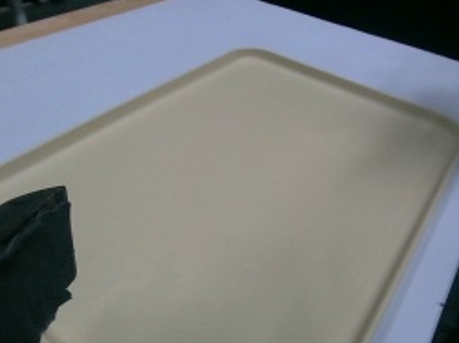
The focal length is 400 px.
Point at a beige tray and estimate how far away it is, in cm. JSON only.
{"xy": [253, 181], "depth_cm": 30.9}
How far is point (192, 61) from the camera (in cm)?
46.2
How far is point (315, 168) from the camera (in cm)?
32.9
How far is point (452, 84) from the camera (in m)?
0.474
